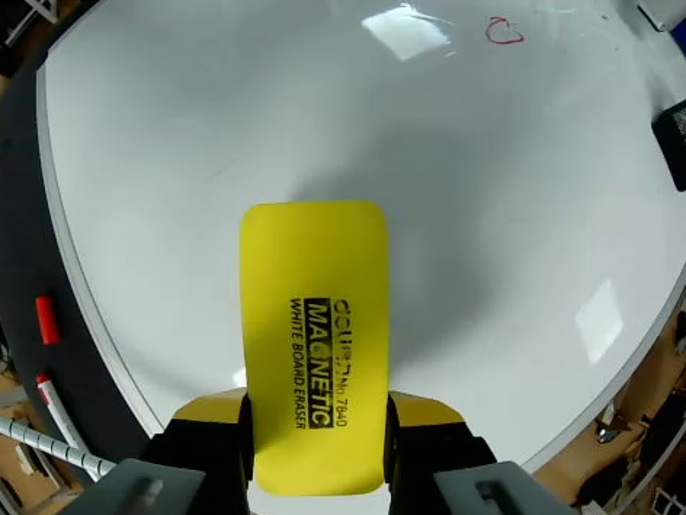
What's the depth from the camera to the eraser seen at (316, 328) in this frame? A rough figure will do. Maybe 9 cm.
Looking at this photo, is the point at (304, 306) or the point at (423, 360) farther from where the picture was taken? Probably the point at (423, 360).
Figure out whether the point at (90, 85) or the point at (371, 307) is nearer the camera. The point at (371, 307), I think.
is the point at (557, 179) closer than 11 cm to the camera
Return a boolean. false
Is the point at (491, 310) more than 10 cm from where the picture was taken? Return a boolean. true
